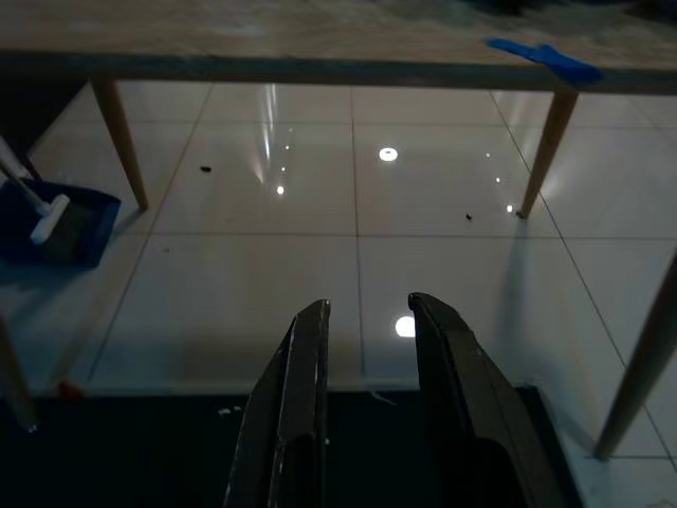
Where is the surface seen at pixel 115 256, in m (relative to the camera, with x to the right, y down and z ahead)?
(-0.589, 0.021, 1.133)

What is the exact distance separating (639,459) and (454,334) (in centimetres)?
97.1

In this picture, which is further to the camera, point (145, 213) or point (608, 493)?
point (145, 213)

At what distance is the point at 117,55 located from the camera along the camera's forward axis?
0.294 m

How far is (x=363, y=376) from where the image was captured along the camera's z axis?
0.905 meters

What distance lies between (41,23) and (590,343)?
108.9 cm

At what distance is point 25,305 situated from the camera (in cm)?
102.0

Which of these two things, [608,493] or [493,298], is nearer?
[608,493]

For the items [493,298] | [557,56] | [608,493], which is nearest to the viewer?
[557,56]

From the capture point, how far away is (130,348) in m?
0.945

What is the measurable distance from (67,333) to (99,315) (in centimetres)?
7.4

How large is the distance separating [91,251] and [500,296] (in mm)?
1043

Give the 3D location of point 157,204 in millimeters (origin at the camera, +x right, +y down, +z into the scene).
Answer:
(-538, -129, 1270)

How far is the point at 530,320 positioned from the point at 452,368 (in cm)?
103.4

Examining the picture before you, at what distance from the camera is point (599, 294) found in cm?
106.6

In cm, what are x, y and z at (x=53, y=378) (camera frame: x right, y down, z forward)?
(-59.6, 27.0, 89.5)

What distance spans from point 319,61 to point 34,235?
102.0 centimetres

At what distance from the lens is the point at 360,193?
131.7cm

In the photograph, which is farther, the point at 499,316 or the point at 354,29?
the point at 499,316

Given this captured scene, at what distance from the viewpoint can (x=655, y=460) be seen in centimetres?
80.5

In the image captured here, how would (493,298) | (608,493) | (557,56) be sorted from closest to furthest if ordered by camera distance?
(557,56), (608,493), (493,298)

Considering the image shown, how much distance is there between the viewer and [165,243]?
3.825ft

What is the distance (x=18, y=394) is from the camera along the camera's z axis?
0.750m
